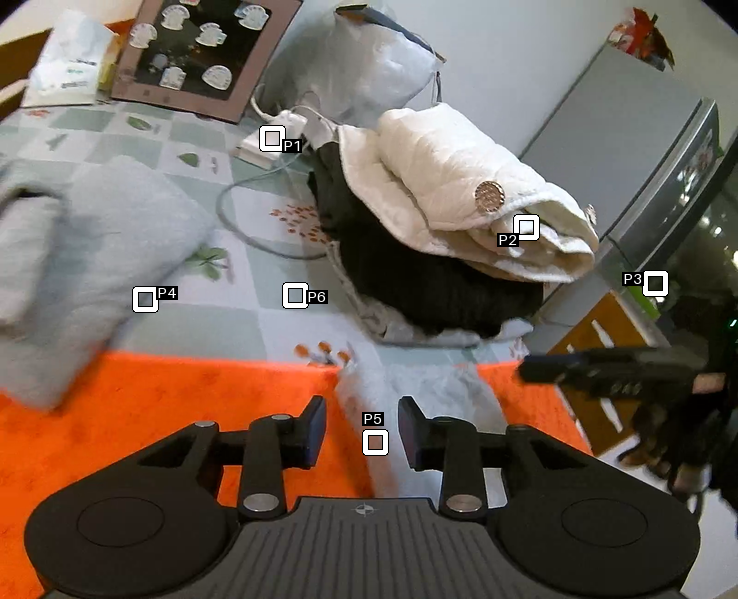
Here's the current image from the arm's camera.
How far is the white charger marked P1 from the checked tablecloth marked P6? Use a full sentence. The white charger marked P1 and the checked tablecloth marked P6 sit about 11.2 inches from each other.
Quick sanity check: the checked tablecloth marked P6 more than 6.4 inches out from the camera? Yes.
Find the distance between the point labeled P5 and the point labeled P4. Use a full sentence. The real-world distance between the point labeled P5 and the point labeled P4 is approximately 7.3 inches.
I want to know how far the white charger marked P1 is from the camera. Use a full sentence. The range from the camera to the white charger marked P1 is 17.1 inches.
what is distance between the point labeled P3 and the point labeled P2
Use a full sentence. A string stretched from the point labeled P3 to the point labeled P2 would measure 64.5 inches.
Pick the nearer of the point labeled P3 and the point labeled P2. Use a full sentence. Comparing the point labeled P3 and the point labeled P2, the smaller distance from the camera belongs to the point labeled P2.
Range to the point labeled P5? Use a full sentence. The distance from the camera to the point labeled P5 comes out to 7.9 inches.
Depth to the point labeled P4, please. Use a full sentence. From the lens, the point labeled P4 is about 8.3 inches away.
